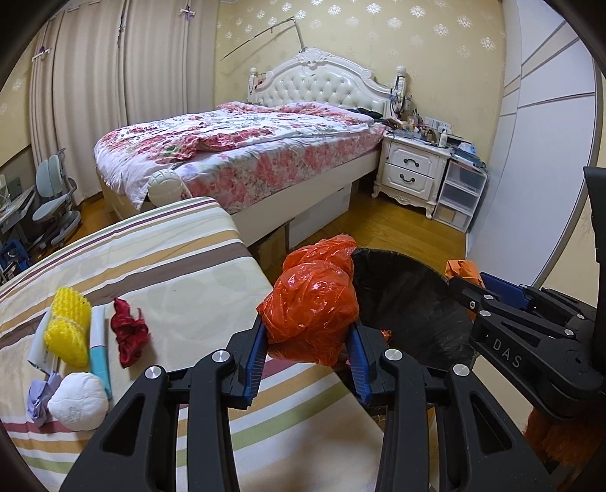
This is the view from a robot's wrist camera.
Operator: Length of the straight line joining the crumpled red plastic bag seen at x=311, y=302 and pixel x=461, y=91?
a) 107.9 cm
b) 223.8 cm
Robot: b
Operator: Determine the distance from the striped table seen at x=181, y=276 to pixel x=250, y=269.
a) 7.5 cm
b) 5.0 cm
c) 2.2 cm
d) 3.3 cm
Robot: a
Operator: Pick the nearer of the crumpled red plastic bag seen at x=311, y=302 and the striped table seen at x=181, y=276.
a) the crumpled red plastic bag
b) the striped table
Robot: a
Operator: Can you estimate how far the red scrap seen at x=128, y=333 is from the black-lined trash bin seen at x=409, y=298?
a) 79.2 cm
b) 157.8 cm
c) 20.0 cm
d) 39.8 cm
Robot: d
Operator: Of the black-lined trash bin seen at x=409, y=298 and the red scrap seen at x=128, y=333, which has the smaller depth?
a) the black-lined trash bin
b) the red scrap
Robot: b
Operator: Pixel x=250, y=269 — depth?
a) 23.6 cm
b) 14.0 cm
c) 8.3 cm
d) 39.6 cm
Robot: a
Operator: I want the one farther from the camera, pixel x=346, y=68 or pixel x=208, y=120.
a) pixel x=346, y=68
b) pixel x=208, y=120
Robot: a
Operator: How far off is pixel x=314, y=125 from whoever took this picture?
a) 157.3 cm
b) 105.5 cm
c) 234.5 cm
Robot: b
